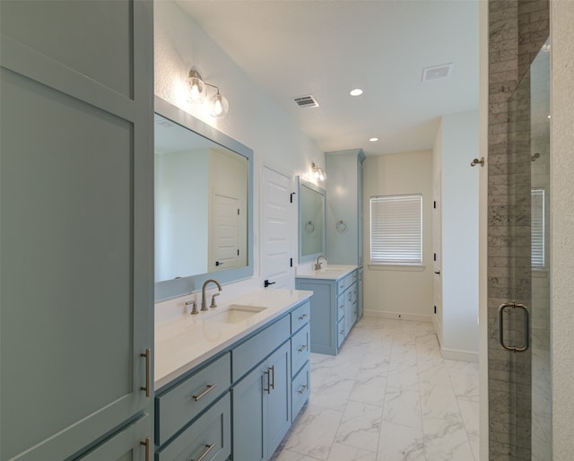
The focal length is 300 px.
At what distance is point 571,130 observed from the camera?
716mm

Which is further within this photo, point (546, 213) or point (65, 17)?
point (546, 213)

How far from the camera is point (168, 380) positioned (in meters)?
1.00

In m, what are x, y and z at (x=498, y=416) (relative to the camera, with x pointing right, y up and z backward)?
(1.06, -0.93, -1.49)

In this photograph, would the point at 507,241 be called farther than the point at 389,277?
No

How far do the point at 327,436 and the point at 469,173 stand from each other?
295 centimetres

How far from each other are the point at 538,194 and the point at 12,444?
1775 millimetres

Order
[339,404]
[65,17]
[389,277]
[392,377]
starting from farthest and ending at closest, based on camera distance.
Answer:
[389,277], [392,377], [339,404], [65,17]

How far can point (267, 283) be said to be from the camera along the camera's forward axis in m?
2.75

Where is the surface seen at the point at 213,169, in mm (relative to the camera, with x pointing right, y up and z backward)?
(-510, 423, -2049)

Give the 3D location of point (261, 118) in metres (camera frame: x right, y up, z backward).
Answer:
(-0.24, 1.04, -2.77)

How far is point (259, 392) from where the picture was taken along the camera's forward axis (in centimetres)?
160

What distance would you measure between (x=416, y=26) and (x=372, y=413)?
2.79 m

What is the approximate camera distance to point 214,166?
6.79 ft

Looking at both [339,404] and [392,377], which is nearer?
[339,404]

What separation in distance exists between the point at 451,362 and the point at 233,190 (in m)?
3.01

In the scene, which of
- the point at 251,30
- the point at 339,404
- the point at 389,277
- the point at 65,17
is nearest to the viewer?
the point at 65,17

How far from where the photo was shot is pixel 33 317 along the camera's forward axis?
0.62 m

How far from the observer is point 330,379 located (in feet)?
9.44

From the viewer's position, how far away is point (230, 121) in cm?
228

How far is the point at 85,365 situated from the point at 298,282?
285 cm

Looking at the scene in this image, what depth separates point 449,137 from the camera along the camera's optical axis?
3.37 m

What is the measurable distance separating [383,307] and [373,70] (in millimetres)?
3763
